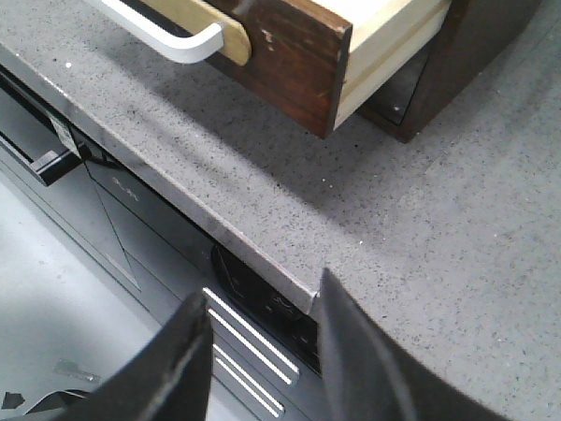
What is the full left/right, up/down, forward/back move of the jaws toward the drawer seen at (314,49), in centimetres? right: 2.5cm / up: 5.9cm / forward: 15.6cm
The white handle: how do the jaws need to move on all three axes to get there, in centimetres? left: 4.8cm / up: 5.7cm / forward: 18.2cm
